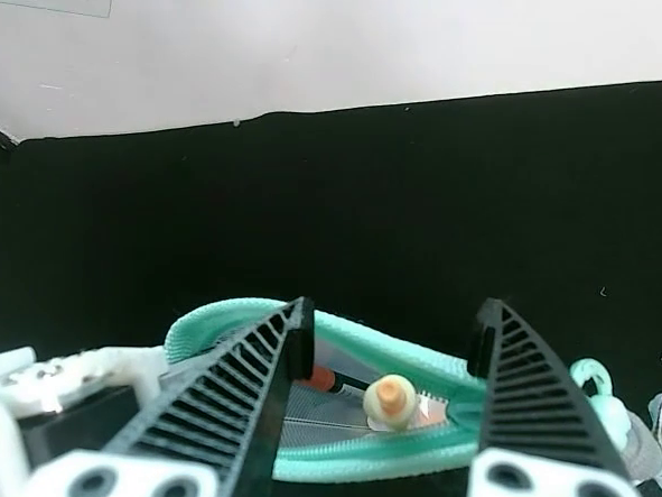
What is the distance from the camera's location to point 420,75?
0.42 metres

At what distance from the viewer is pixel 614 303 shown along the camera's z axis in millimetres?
326

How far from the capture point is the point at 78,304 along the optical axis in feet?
1.63

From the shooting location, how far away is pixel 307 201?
17.93 inches

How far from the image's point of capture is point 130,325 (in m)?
0.46

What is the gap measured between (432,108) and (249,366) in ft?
1.22

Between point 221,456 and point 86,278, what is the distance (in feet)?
1.58

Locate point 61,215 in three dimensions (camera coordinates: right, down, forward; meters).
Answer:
(-0.306, -0.037, 0.577)

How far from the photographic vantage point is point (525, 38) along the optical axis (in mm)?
373

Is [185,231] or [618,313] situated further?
[185,231]

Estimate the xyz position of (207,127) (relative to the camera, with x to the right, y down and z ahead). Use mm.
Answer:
(-130, -128, 533)

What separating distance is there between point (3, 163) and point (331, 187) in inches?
19.27

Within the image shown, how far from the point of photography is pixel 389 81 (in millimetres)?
432

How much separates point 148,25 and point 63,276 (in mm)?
272

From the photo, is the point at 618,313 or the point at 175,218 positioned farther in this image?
the point at 175,218

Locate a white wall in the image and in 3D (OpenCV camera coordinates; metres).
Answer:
(313,40), at (-0.015, -0.168, 0.408)

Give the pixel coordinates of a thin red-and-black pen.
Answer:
(331, 380)

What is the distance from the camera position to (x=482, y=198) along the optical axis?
392 mm

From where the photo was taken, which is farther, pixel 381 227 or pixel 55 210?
pixel 55 210
